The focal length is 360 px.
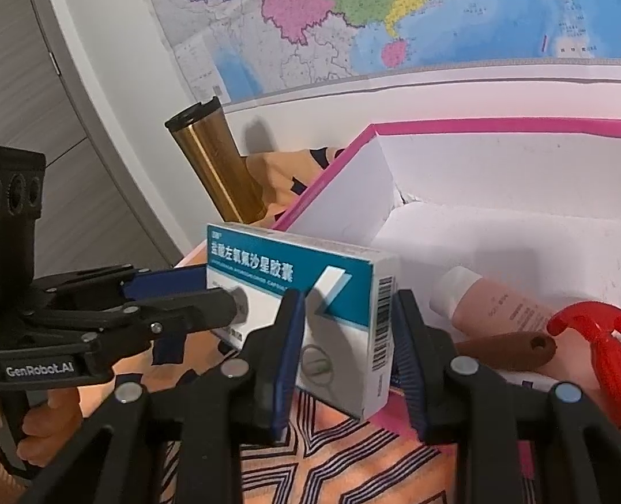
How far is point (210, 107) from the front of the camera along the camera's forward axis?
0.427 metres

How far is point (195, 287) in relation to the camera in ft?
0.661

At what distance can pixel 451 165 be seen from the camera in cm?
31.5

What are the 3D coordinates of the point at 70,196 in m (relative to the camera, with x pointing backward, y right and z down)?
(-1.130, -0.933, -0.180)

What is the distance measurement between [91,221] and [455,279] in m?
1.378

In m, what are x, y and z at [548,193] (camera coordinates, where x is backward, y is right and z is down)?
(-0.265, 0.214, -0.048)

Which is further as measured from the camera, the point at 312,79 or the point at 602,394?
the point at 312,79

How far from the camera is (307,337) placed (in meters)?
0.139

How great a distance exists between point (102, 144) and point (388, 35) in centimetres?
125.5

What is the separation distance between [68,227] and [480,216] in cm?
138.4

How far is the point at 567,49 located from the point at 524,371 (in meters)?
0.252

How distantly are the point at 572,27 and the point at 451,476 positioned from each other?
341mm

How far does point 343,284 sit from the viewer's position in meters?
0.127

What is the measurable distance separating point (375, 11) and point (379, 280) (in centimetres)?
30.9

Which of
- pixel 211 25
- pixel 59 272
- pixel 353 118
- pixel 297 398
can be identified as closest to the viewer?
pixel 297 398

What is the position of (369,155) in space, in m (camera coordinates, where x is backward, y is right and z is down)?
(-0.345, 0.059, -0.097)

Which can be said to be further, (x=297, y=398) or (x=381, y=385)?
(x=297, y=398)

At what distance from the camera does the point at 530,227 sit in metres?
0.284

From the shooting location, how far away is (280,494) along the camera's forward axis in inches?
8.37

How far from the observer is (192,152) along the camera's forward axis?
1.490 ft

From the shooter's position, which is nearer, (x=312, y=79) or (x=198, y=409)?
(x=198, y=409)

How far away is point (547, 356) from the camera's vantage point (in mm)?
161

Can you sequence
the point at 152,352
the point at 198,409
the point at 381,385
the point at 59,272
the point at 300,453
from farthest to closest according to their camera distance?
the point at 59,272, the point at 152,352, the point at 300,453, the point at 381,385, the point at 198,409
